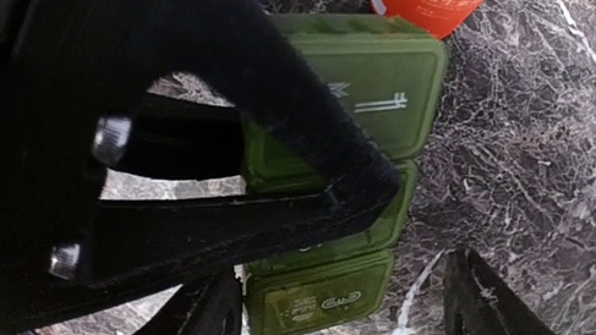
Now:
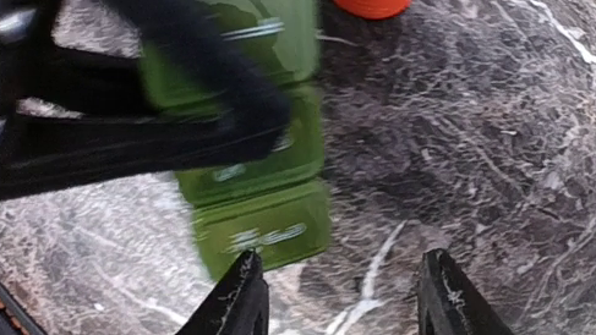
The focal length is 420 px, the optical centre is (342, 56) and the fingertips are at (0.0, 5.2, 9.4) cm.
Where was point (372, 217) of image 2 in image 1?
[411, 247]
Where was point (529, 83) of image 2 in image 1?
[565, 114]
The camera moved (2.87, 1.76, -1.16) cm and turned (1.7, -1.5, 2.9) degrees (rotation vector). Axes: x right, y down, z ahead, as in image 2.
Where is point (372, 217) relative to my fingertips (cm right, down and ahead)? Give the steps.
In image 1: (411, 247)
Lens distortion: too large to triangulate
Depth by eye ≈ 19.8 cm
Right of the camera ≈ 1.5 cm
Down from the camera ≈ 8.0 cm
From the fingertips = (right, down, depth) − fingertips = (1.5, 8.0, 19.8) − (0.0, 5.2, 9.4) = (1.5, 2.8, 10.4) cm
Between the fingers? no
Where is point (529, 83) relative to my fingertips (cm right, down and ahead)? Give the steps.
In image 1: (565, 114)
Lens distortion: too large to triangulate
Depth by eye ≈ 22.7 cm
Right of the camera ≈ 10.9 cm
Down from the camera ≈ 1.6 cm
From the fingertips = (right, down, depth) − fingertips = (10.9, 1.6, 22.7) − (0.0, 5.2, 9.4) = (10.9, -3.6, 13.3) cm
Between the fingers? no
